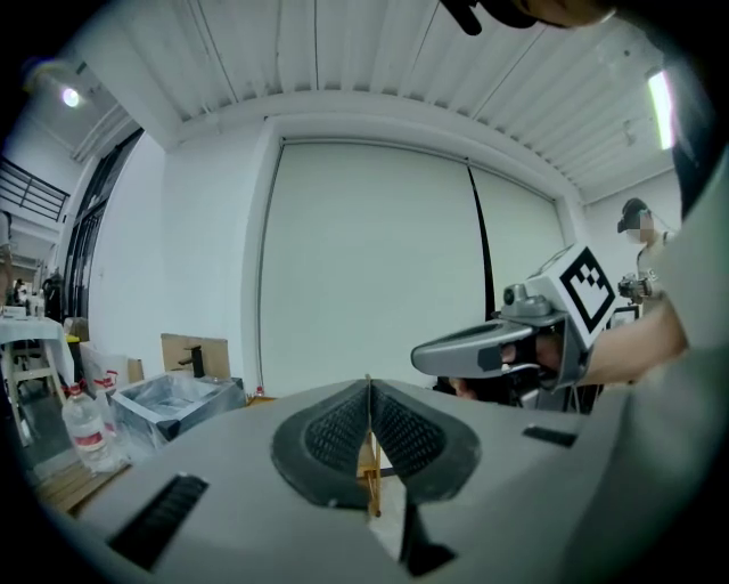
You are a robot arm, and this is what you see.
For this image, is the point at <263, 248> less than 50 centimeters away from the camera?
no

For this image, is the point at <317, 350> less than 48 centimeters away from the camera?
no

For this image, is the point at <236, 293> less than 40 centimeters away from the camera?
no

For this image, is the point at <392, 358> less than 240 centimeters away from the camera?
yes

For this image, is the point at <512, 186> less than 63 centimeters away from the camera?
no

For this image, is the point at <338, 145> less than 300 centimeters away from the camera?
yes

